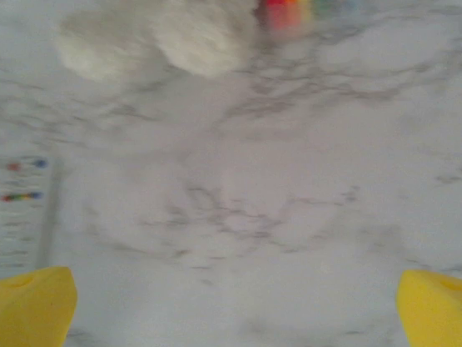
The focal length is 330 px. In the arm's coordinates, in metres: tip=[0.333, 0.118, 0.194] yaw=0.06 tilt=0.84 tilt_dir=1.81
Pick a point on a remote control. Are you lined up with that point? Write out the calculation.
Remote control: pixel (12, 248)
Where the gripper would land if lowered vertically: (280, 291)
Offset right in the picture: about -0.234 m
Offset up in the picture: about 0.034 m
Picture right, in the arm's axes = (cos(yaw), sin(yaw)) = (cos(0.06), sin(0.06)) = (0.998, 0.060)
Picture up, in the arm's axes = (-sin(yaw), cos(yaw)) = (-0.060, 0.998)
Move = offset right * picture right + offset up * picture up = -0.234 * (0.998, 0.060) + 0.034 * (-0.060, 0.998) = (-0.236, 0.020) m
Target = tip + move = (0.333, 0.118) + (-0.236, 0.020) = (0.097, 0.138) m
Distance to move = sqrt((-0.236)^2 + 0.020^2) = 0.237 m
Lined up (within 0.02 m)? 0.237 >= 0.02, so no
